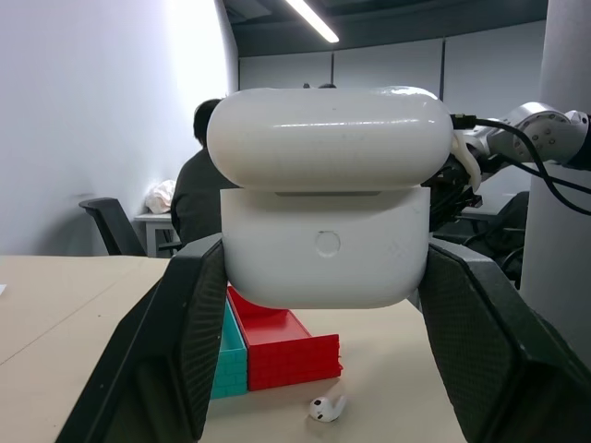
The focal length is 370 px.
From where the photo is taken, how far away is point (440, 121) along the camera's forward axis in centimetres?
7.4

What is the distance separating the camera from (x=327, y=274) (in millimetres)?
86

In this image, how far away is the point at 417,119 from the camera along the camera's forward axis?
0.072m

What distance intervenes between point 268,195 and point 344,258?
0.077 feet

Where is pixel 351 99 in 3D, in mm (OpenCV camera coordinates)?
(12, -25, 73)

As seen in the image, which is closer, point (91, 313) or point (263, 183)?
point (263, 183)

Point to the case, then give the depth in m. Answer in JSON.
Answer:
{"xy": [323, 212], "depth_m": 0.085}

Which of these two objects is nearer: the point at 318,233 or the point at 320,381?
the point at 318,233

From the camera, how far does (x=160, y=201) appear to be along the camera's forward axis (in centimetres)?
159.2

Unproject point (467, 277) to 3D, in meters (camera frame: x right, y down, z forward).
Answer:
(0.035, 0.011, 0.071)

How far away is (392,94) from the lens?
0.246 ft

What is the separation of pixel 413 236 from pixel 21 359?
0.388 m

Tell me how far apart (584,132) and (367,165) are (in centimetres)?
39.7

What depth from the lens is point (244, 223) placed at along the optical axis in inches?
3.46

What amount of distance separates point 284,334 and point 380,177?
320 mm

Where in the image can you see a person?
[199, 197]

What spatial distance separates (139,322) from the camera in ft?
0.212

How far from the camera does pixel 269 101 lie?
72 millimetres

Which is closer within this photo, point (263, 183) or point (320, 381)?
point (263, 183)
